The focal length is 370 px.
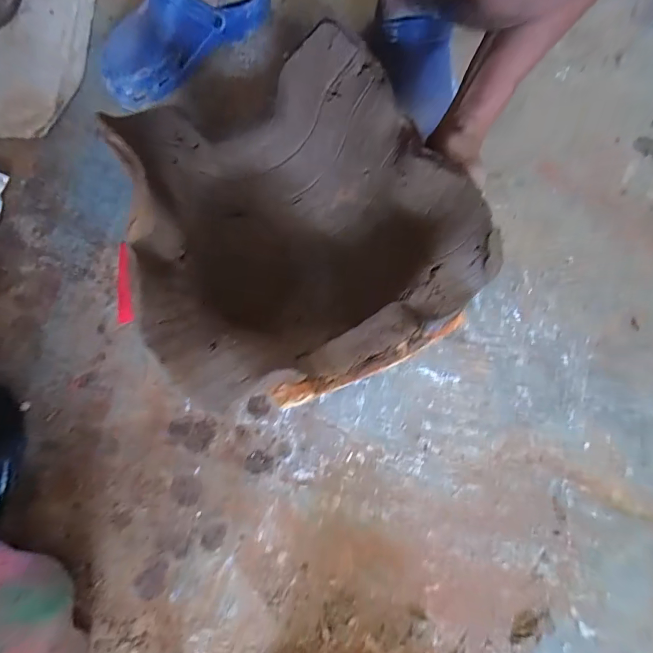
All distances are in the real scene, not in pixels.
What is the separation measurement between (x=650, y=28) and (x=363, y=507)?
0.85 meters

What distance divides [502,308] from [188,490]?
0.47 m

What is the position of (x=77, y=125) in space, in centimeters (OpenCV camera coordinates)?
(-36.1, -29.1, 54.2)

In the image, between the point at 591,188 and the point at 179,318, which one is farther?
the point at 591,188

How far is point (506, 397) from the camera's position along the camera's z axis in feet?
1.61

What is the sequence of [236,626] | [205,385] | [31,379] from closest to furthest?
[205,385] < [236,626] < [31,379]

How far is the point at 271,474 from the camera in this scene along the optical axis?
1.520 feet

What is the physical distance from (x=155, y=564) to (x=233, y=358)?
0.31 meters

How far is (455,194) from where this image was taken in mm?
341

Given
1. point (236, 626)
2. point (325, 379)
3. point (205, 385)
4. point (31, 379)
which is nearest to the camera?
point (205, 385)

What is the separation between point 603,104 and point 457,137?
40.0cm

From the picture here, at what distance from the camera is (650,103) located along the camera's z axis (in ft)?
1.88

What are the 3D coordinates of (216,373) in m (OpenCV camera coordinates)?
(-0.093, 0.040, 0.316)

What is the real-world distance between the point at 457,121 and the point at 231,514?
1.639 feet

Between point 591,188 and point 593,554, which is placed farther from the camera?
point 591,188

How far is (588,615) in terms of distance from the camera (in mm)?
436

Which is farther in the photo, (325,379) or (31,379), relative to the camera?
(31,379)

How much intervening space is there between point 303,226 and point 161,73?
0.29 m

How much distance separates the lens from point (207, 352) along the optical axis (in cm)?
32.1

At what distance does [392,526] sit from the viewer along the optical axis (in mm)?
455

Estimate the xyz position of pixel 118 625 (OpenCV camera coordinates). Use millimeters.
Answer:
(-237, 340, 426)

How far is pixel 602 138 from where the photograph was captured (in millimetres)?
559

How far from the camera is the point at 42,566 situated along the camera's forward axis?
389mm
